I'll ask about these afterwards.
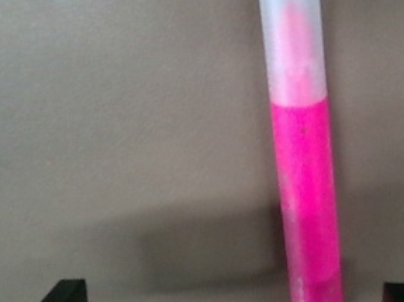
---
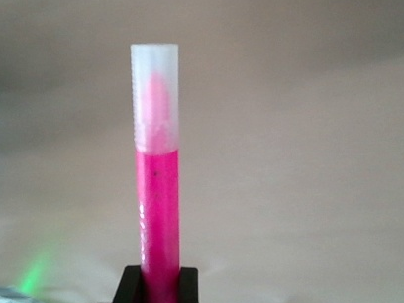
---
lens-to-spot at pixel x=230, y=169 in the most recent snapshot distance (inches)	15.2
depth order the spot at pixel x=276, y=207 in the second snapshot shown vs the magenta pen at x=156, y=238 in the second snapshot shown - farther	spot at pixel x=276, y=207 in the second snapshot shown
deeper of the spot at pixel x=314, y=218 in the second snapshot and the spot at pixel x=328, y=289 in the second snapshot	spot at pixel x=328, y=289 in the second snapshot
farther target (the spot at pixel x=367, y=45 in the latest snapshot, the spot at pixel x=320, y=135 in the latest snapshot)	spot at pixel x=320, y=135 in the latest snapshot
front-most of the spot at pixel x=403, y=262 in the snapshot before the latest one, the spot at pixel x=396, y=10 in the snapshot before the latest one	spot at pixel x=396, y=10 in the snapshot before the latest one
